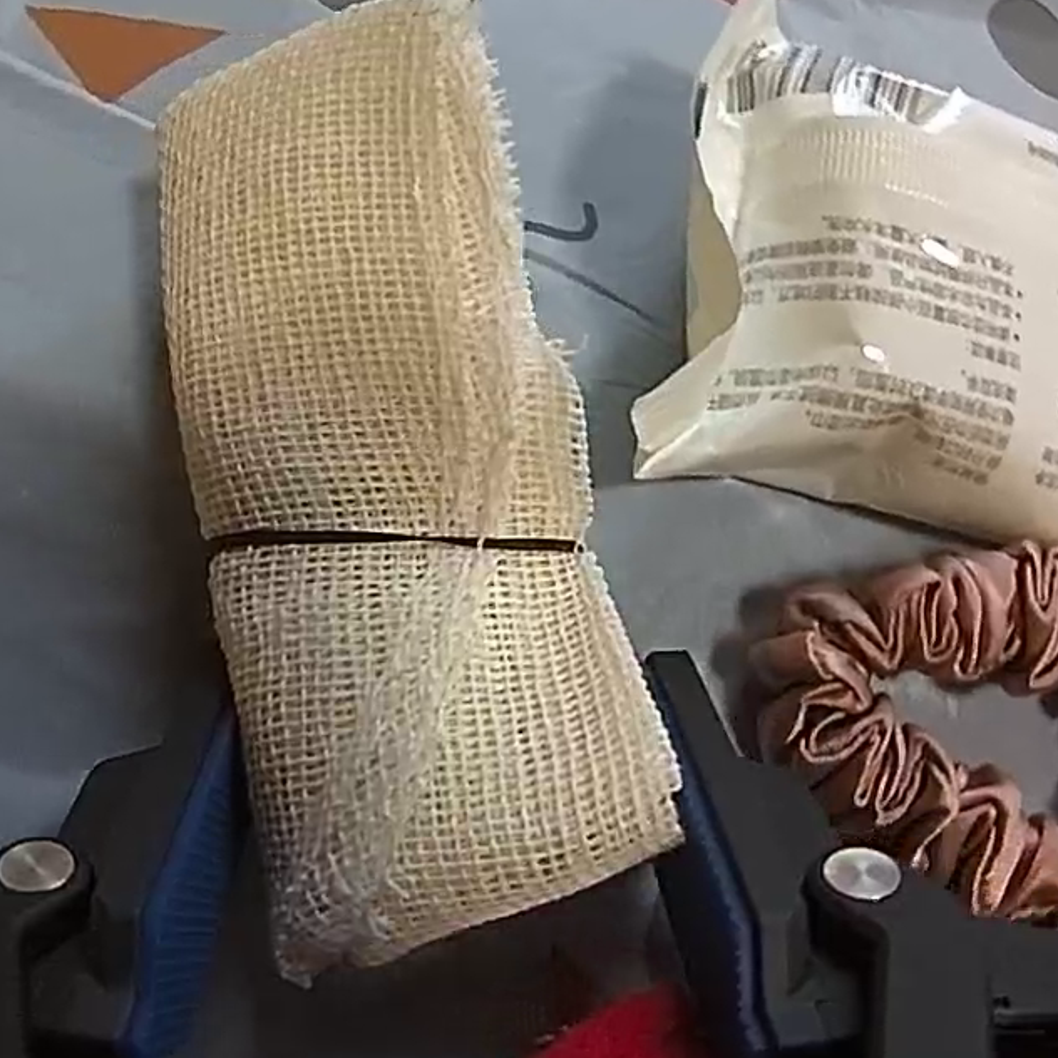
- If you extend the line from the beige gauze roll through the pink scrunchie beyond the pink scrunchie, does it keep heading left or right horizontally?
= right
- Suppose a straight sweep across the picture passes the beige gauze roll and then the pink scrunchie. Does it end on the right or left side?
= right
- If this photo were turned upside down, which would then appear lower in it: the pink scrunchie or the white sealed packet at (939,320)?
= the white sealed packet
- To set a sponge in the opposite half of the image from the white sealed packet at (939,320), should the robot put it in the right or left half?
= left
